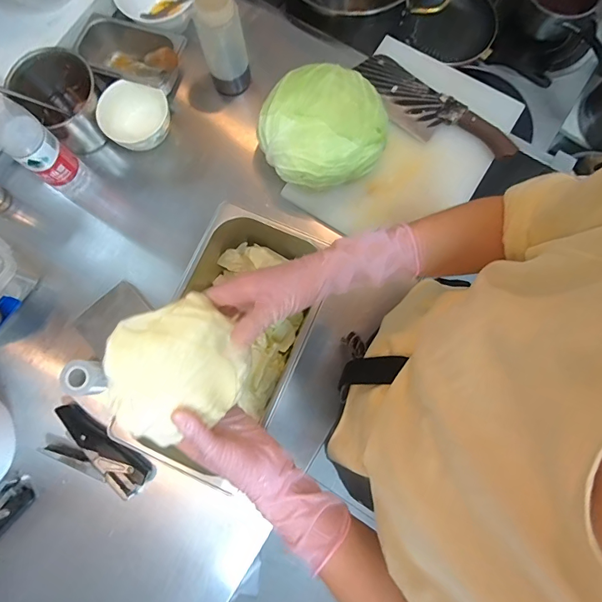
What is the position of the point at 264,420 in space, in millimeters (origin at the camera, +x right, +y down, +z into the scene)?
(-49, 160, 552)

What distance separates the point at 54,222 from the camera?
2.594ft

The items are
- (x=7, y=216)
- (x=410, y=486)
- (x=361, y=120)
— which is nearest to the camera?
(x=410, y=486)

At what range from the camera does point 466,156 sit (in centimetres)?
67.8

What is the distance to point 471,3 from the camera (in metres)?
1.07

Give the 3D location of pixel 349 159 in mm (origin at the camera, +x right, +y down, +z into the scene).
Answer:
(70, -204, 598)

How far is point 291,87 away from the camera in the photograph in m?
0.60

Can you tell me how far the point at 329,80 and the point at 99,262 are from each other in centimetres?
57.2

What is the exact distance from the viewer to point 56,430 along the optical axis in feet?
2.21

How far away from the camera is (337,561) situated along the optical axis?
37.5 cm

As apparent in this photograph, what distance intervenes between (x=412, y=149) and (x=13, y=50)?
0.69 m

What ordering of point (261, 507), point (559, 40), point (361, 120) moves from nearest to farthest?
point (261, 507) < point (361, 120) < point (559, 40)

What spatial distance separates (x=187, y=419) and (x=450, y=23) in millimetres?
1255

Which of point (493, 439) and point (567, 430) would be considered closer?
point (567, 430)

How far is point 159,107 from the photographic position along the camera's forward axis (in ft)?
2.25

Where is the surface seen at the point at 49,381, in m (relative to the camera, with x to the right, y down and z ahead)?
(-0.436, 0.139, 0.717)

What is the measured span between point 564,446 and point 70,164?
73.6 centimetres

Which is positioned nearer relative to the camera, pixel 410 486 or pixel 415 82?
pixel 410 486

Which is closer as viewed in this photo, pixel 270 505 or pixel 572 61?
pixel 270 505

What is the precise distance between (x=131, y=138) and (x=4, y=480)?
1.876 feet

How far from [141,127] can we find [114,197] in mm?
180

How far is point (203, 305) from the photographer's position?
37.3 centimetres

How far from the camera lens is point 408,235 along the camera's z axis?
392mm
